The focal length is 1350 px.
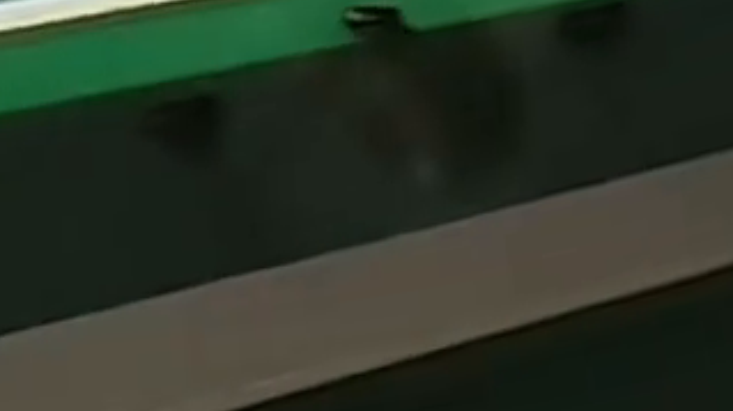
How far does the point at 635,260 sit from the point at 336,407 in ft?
0.580

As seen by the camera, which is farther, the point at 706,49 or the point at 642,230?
the point at 706,49

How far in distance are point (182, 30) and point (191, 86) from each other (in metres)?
0.270

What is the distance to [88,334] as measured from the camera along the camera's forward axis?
2.283ft

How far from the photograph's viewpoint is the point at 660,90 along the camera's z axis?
1.167 metres

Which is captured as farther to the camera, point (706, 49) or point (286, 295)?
point (706, 49)

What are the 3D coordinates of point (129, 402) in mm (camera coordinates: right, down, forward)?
(-123, 103, 694)

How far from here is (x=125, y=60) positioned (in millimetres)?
1123

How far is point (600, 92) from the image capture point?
1209 mm

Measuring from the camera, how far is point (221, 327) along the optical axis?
69.6 cm

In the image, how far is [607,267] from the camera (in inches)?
28.24

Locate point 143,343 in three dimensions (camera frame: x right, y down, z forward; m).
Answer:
(-0.116, 0.072, 0.697)

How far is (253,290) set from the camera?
697mm

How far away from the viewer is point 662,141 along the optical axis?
1179mm

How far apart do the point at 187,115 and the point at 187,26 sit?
0.260 metres

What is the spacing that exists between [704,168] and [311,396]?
246 millimetres

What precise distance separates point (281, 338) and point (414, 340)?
0.068 meters

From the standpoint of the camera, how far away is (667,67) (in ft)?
3.789

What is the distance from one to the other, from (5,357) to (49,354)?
0.073 feet

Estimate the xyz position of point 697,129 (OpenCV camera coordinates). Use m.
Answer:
(0.277, -0.063, 1.155)
